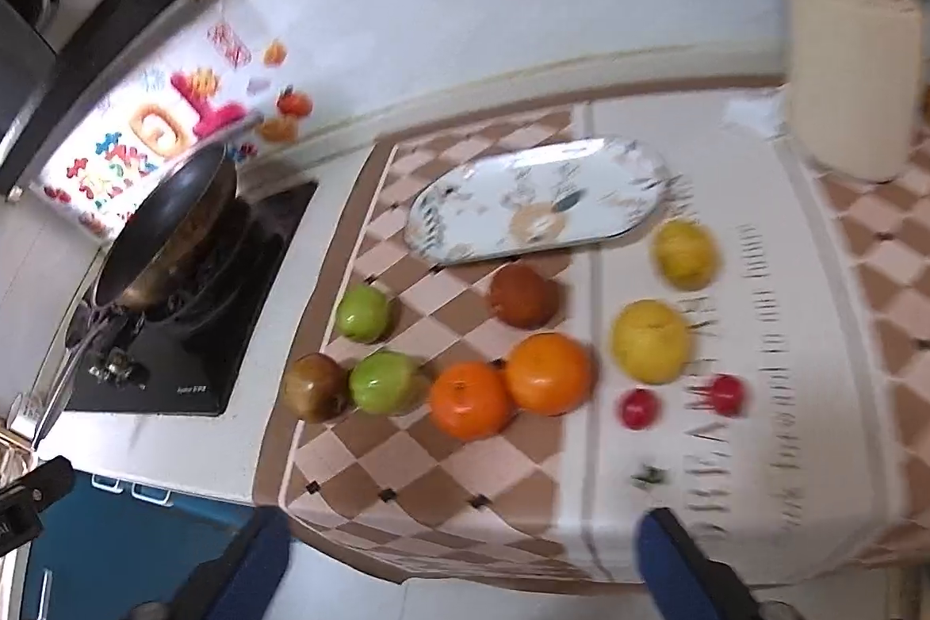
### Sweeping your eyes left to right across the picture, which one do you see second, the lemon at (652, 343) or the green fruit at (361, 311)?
the lemon

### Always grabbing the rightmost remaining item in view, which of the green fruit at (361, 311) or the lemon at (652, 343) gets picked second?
the green fruit

